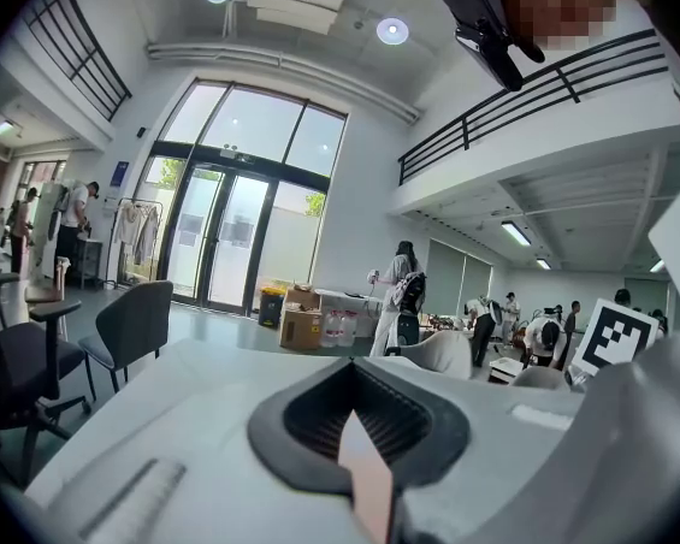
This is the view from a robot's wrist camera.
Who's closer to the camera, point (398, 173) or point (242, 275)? point (242, 275)
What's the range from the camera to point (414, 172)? 2.83 m
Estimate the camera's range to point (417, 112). 2.76 m
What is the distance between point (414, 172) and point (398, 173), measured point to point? 0.44 m
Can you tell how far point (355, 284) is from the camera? 3.03 m
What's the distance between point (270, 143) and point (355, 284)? 2.89 m
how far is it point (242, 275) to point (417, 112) 4.46 m
